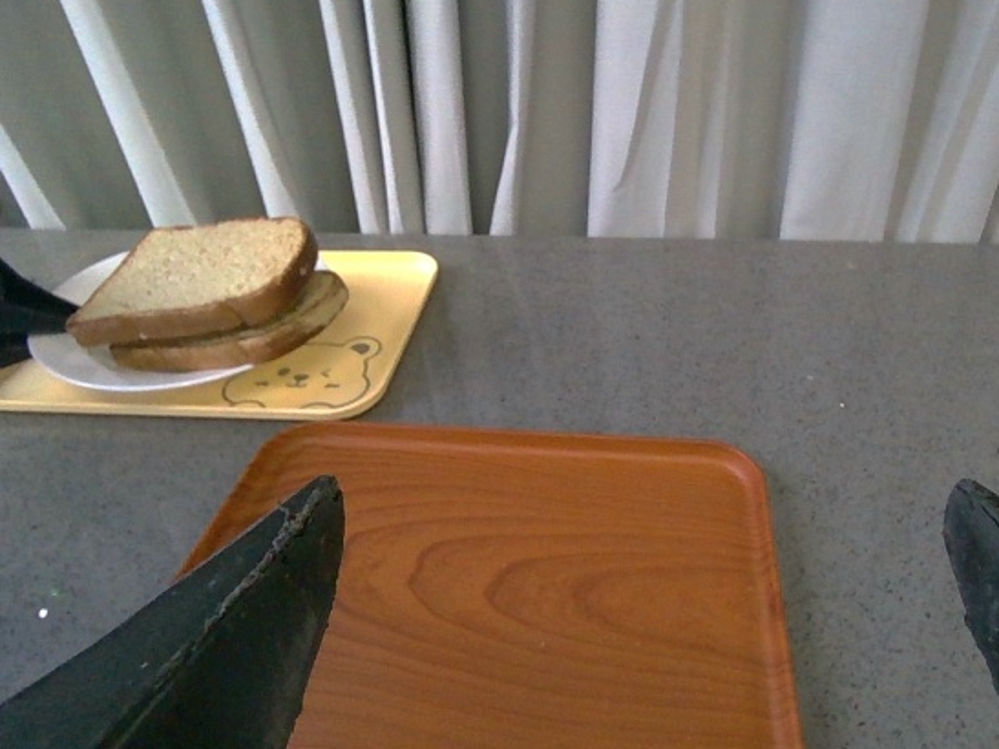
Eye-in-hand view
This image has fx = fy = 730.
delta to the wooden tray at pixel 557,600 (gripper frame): Left 2.2 cm / down 23.0 cm / forward 17.5 cm.
